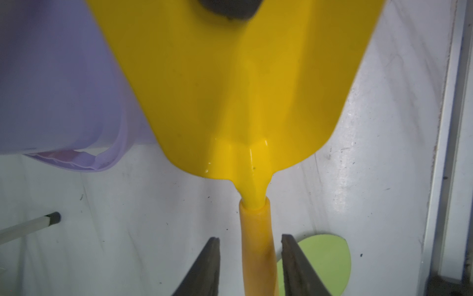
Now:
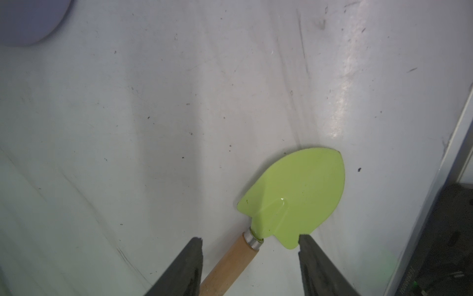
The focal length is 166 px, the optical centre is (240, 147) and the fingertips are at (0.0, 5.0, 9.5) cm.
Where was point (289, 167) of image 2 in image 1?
[308, 247]
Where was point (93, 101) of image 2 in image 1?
[172, 181]
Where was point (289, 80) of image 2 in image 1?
[308, 185]
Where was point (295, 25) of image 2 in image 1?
[312, 155]
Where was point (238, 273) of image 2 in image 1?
out of view
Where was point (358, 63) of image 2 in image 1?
[352, 180]
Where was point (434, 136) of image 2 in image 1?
[411, 235]
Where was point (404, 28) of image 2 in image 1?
[378, 165]
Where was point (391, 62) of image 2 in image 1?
[373, 182]
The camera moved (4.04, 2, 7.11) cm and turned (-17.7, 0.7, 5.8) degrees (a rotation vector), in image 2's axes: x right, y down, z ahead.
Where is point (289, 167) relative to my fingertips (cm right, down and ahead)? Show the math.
Match in image 1: (308, 247)
Lens distortion: small
Without the rotation = (308, 247) rotated by (17.7, -0.7, -5.8) degrees = (304, 180)
Parallax in x = 304 − 289 = 15 px
Pixels from centre = 304 − 240 = 64 px
Depth = (focal length × move right − pixels from centre × move ahead) ÷ parallax = (166 × 4.04 − 64 × 7.11) ÷ 15 = (670.64 − 455.04) ÷ 15 = 215.6 ÷ 15 = 14.4 cm
Right of the camera = (x − centre x) × depth ÷ focal length = (289 − 240) × 14.4 ÷ 166 = 4.3 cm
Down from the camera = (y − centre y) × depth ÷ focal length = (167 − 147) × 14.4 ÷ 166 = 1.7 cm
Offset = (right, down, depth) − fingertips = (4.3, 1.7, 14.4) − (0.0, 5.0, 9.5) = (4.3, -3.3, 4.9) cm
Between the fingers? no
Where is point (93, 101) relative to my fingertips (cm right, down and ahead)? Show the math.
Match in image 1: (172, 181)
Lens distortion: small
Without the rotation = (172, 181) rotated by (17.7, -0.7, -5.8) degrees = (172, 136)
Parallax in x = 172 − 93 = 79 px
Pixels from centre = 172 − 240 = -68 px
Depth = (focal length × move right − pixels from centre × move ahead) ÷ parallax = (166 × 4.04 − (-68) × 7.11) ÷ 79 = (670.64 − (-483.48)) ÷ 79 = 1154.12 ÷ 79 = 14.6 cm
Right of the camera ≈ -13.0 cm
Down from the camera ≈ -3.8 cm
Offset = (right, down, depth) − fingertips = (-13.0, -3.8, 14.6) − (0.0, 5.0, 9.5) = (-13.0, -8.8, 5.1) cm
Between the fingers? no
